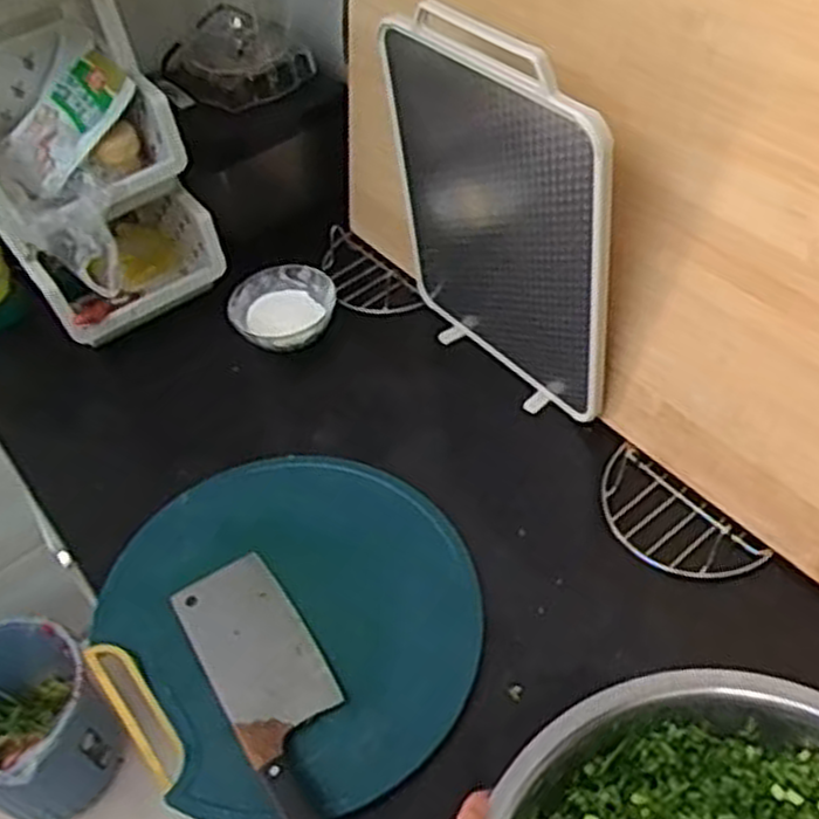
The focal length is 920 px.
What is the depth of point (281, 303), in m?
1.04
